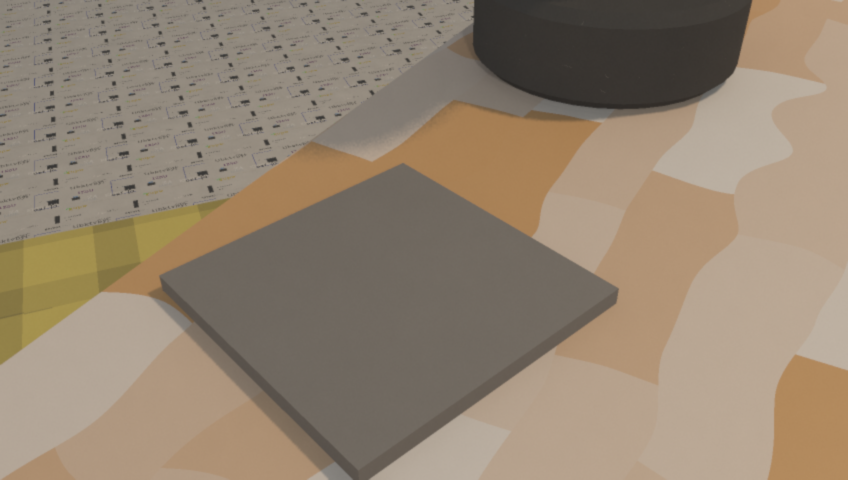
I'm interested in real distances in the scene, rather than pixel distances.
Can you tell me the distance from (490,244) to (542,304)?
2.7 cm

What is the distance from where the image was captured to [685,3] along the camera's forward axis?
0.906 ft

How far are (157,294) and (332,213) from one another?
2.04 inches

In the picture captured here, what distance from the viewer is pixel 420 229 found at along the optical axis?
0.224 metres

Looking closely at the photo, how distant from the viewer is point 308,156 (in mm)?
266

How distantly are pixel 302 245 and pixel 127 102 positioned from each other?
81.70 inches

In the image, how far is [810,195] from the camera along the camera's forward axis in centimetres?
24.5

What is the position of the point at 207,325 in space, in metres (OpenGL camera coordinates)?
(-0.051, -0.020, -0.195)

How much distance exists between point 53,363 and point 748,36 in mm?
290

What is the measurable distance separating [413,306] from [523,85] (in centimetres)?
12.7

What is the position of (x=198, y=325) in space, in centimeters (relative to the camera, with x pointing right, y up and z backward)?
(-5.5, -2.1, -20.1)

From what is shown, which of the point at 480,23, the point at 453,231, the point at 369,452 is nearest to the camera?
the point at 369,452

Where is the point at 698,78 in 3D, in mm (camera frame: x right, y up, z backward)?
(95, 56, -286)

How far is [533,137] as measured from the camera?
275 mm

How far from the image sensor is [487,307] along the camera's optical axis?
0.649 feet

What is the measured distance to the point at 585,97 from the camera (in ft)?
0.937

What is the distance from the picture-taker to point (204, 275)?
0.209 metres

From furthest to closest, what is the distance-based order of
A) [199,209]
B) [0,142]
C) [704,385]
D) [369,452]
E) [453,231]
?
[0,142]
[199,209]
[453,231]
[704,385]
[369,452]

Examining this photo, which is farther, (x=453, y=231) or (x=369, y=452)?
(x=453, y=231)

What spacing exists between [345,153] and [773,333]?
139mm

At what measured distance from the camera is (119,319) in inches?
7.99

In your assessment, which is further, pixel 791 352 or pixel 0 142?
pixel 0 142

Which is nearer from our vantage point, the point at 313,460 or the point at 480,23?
the point at 313,460
